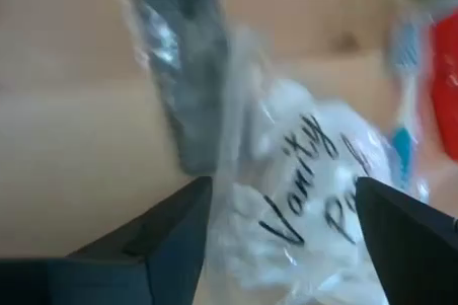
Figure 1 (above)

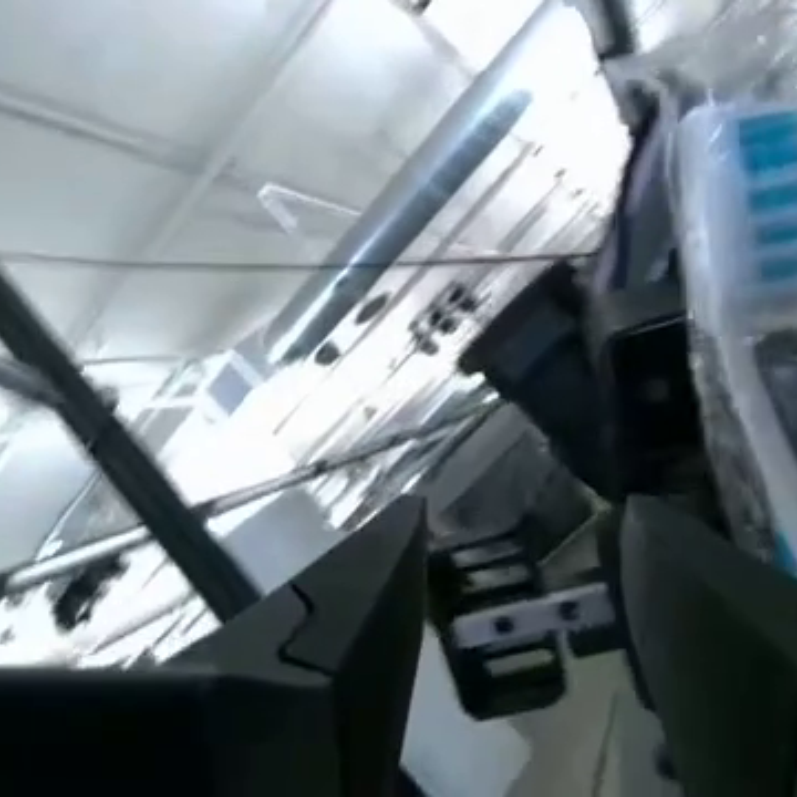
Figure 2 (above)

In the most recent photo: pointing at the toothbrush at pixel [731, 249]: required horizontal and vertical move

Shift it 3.2 centimetres to the right and 3.9 centimetres up.

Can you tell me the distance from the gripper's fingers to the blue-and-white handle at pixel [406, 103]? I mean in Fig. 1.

Close to 12.6 centimetres.

